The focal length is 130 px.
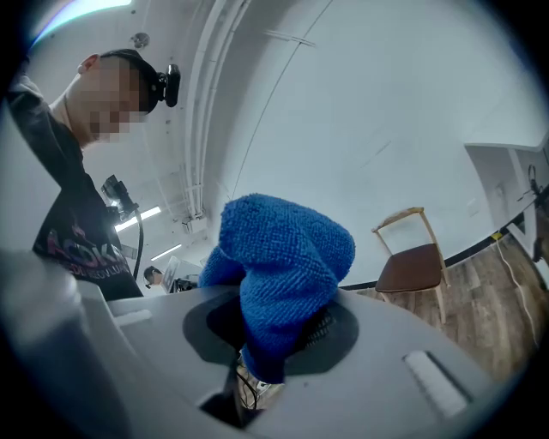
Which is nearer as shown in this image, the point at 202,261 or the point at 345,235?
the point at 345,235

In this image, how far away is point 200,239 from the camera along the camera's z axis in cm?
569.3

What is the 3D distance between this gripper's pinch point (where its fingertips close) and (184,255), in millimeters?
6740

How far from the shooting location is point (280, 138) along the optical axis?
3.965 feet

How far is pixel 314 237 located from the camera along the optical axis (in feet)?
0.226

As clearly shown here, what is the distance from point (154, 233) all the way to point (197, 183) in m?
3.191

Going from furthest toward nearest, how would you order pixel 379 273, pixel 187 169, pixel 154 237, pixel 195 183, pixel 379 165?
pixel 154 237 > pixel 195 183 > pixel 187 169 > pixel 379 273 > pixel 379 165

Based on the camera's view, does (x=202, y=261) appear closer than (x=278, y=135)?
No

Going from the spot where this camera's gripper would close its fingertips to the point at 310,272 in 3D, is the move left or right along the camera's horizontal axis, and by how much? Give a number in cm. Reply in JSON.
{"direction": "right", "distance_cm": 2.5}

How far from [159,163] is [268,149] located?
2.497 meters

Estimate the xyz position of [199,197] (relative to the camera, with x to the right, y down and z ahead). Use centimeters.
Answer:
(-177.5, -45.3, 281.6)

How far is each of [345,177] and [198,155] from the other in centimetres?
206.5

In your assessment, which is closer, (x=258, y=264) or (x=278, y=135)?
(x=258, y=264)

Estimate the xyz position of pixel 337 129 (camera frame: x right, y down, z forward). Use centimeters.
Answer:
(47.6, -66.2, 81.3)

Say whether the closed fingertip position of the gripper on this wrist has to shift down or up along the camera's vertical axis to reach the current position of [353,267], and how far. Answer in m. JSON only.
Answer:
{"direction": "down", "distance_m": 0.493}

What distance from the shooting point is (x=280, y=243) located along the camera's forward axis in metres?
0.060

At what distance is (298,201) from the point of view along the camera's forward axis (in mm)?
1388

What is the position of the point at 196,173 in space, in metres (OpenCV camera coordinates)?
(-1.451, -0.800, 2.132)

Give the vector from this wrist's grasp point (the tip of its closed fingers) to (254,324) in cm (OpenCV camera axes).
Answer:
(-0.5, 1.1, -4.3)

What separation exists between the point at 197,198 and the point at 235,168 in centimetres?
147.7

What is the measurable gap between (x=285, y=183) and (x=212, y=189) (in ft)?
7.670

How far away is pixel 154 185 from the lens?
7.862ft

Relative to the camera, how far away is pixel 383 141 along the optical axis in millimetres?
641

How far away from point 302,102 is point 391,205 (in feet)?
3.588

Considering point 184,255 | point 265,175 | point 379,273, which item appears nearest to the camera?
point 379,273

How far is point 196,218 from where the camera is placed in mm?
3693

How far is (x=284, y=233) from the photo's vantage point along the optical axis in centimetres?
6.2
